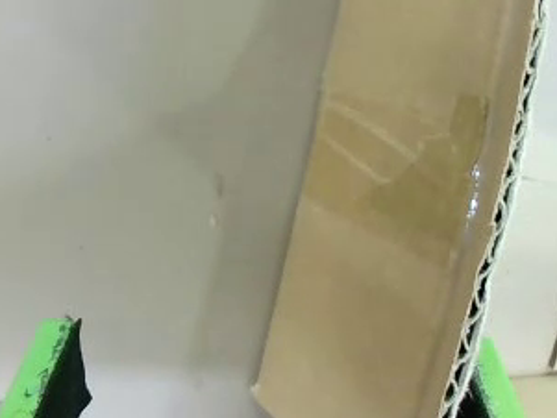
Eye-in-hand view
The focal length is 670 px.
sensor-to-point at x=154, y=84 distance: 255 millimeters
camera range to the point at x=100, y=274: 256 millimeters
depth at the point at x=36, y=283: 243 millimeters
